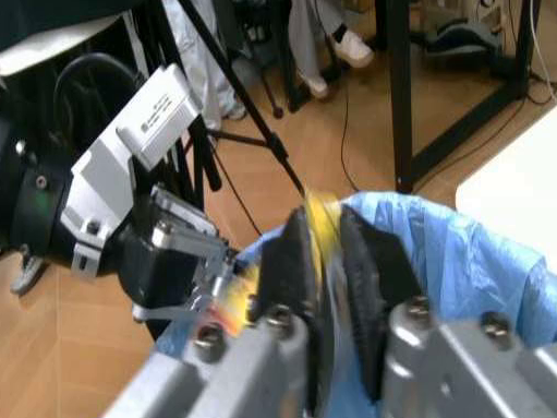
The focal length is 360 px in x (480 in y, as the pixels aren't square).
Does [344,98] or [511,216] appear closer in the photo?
[511,216]

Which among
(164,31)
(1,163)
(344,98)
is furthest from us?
(344,98)

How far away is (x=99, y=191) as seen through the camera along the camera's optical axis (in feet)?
0.56

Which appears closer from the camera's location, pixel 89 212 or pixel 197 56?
pixel 89 212

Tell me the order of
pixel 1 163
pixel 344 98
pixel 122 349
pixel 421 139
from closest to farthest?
pixel 1 163, pixel 122 349, pixel 421 139, pixel 344 98

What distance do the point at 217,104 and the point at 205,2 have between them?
0.40 m

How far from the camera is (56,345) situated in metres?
1.42

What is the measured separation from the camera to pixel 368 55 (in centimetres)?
173.7

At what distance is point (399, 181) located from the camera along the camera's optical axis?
1.39 m

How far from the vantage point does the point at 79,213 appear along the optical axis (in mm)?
170

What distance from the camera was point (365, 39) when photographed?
7.558 ft

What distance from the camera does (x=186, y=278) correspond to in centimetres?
19.7

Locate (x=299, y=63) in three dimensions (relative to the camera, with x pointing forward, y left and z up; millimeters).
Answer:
(1934, -114, 588)

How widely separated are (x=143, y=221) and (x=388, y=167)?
1467 mm

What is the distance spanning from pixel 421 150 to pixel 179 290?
1.55 m

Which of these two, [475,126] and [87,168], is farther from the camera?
[475,126]

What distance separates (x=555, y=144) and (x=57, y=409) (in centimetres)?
150.2

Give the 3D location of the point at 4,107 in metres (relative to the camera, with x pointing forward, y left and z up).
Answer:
(0.165, 0.126, 0.035)

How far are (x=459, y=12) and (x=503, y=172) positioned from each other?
210.2 cm

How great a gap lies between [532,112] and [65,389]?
6.755 ft

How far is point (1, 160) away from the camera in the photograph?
0.16 m

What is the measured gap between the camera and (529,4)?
139.0 cm

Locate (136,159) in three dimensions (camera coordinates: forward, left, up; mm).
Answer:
(191, 76, 20)
